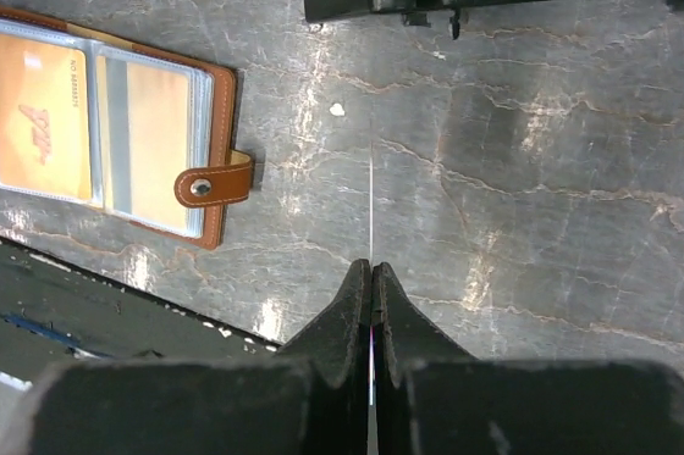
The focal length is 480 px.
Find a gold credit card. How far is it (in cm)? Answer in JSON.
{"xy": [36, 77], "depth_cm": 25.1}
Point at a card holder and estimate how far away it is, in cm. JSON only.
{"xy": [112, 123], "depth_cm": 25.4}
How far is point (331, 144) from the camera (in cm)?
24.3
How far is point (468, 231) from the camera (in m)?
0.242
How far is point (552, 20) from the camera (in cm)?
20.1
